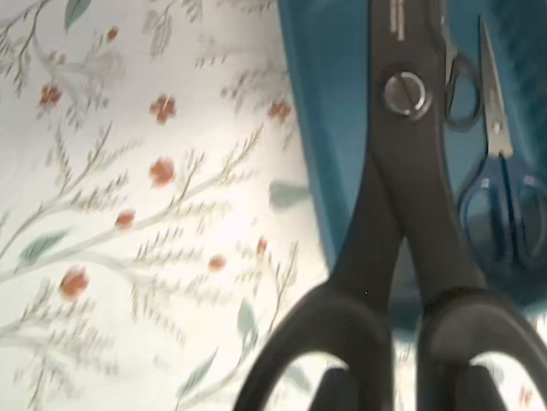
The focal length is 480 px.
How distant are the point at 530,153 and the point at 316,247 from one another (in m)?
0.154

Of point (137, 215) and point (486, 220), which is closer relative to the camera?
point (486, 220)

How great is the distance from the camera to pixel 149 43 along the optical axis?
344 millimetres

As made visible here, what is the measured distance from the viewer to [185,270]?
32.0cm

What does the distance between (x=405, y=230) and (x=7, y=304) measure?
29.8 cm

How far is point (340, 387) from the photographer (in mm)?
93

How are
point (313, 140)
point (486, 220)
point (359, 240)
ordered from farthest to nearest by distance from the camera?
point (486, 220), point (313, 140), point (359, 240)

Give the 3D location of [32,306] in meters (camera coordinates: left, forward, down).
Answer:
(0.129, 0.329, 0.049)

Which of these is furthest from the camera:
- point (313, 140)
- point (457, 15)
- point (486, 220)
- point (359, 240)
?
point (457, 15)

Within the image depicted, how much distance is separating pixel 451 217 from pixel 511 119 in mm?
258

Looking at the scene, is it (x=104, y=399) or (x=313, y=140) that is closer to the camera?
(x=313, y=140)

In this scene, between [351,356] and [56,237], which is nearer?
[351,356]

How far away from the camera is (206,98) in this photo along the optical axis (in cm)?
33.3

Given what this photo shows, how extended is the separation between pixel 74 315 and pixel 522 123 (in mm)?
295

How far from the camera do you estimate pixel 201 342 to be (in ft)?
1.025

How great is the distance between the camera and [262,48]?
13.14 inches

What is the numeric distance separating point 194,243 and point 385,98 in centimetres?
24.9

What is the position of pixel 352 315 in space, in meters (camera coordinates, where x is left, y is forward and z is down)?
(-0.015, 0.090, 0.018)

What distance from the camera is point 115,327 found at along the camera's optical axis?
12.63 inches

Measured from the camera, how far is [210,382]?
0.309 meters

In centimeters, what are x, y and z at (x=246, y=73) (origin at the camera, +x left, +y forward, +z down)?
(1.7, 33.2, -8.4)

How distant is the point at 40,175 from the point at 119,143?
4.7cm

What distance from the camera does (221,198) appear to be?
323 mm
